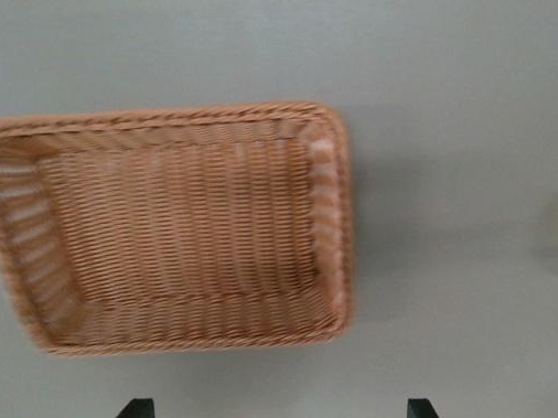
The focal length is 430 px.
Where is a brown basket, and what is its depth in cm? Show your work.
Location: (167, 229)
Edges: (153, 111), (167, 350)
Size in the image = sqrt((167 - 153)**2 + (350 - 111)**2) = 239 px
True size ~ 23.8 cm
Distance = focal length * true size / size in the image = 430 * 23.8 / 239 = 42.8 cm
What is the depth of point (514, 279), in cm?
49.6
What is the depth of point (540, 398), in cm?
56.0
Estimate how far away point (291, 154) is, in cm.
43.1
